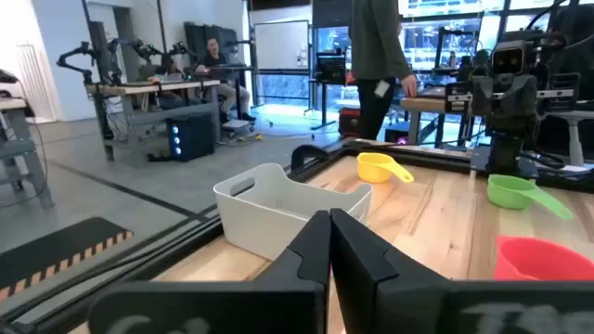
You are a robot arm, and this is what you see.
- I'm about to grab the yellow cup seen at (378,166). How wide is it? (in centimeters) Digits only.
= 5.8
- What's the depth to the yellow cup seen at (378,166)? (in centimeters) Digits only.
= 62.3
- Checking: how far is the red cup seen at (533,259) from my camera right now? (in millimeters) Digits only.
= 336
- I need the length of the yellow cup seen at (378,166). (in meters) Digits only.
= 0.094
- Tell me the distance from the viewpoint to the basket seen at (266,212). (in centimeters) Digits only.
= 36.1
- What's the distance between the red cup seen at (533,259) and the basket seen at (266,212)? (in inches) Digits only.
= 12.2
